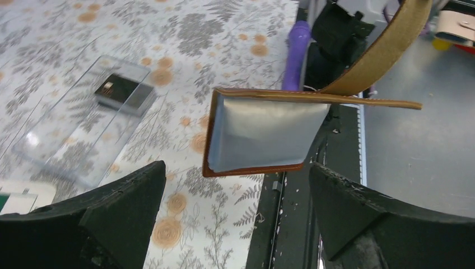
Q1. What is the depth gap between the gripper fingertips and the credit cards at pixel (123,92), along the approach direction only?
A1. 242 mm

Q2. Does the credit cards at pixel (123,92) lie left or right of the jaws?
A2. left

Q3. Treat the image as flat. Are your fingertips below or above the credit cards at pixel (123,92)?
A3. below

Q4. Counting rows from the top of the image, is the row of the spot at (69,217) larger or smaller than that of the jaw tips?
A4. larger

